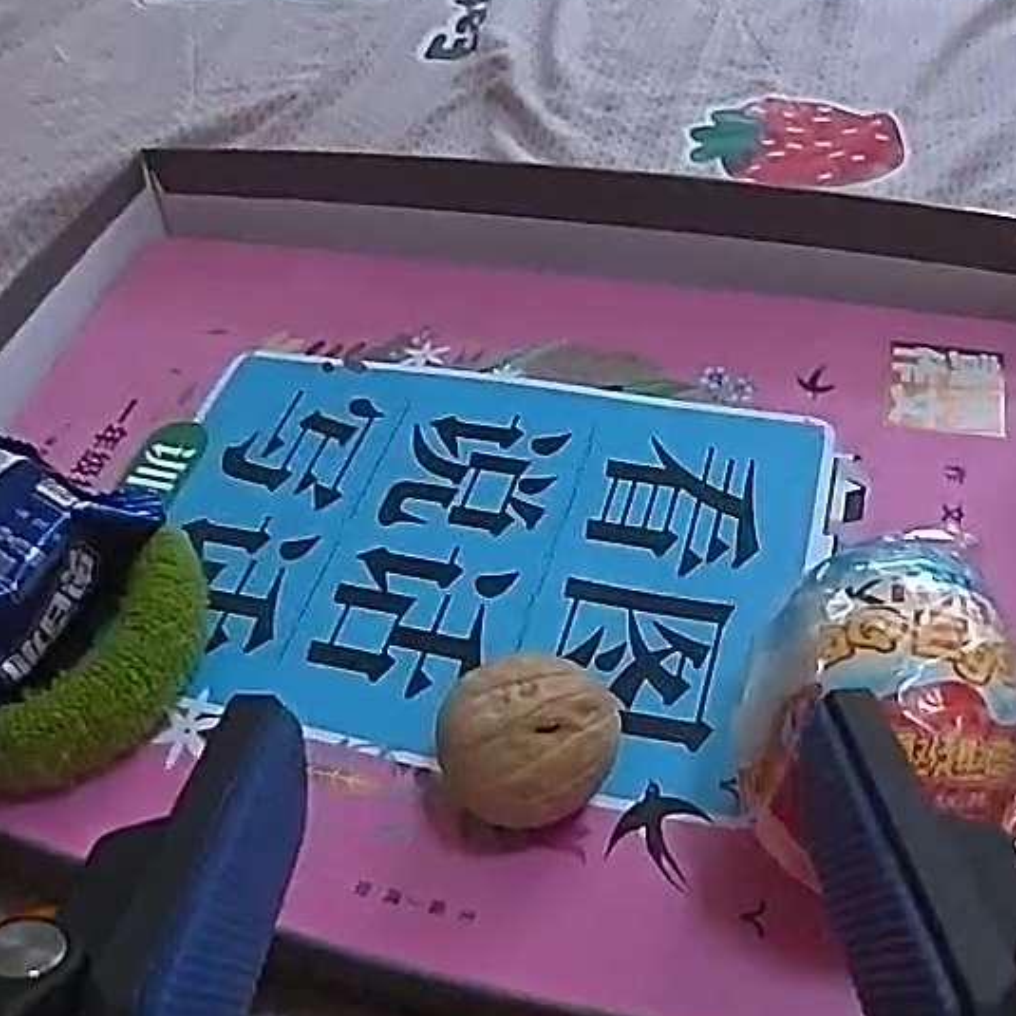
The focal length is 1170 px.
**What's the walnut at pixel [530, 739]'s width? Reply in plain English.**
To fit around the walnut at pixel [530, 739], the fingers should spread 3.3 centimetres.

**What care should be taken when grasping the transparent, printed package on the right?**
Grip it gently to avoid crushing it

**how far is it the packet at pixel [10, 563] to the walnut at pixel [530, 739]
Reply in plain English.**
The distance from the packet at pixel [10, 563] to the walnut at pixel [530, 739] is 11.4 centimetres.

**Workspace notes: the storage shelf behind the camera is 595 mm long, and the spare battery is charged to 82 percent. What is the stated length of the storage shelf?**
595 mm

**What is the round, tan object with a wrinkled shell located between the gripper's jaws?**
A walnut

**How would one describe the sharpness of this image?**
Somewhat soft and grainy

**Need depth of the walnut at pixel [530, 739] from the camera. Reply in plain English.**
By my estimate, the walnut at pixel [530, 739] is 20.3 centimetres from the camera.

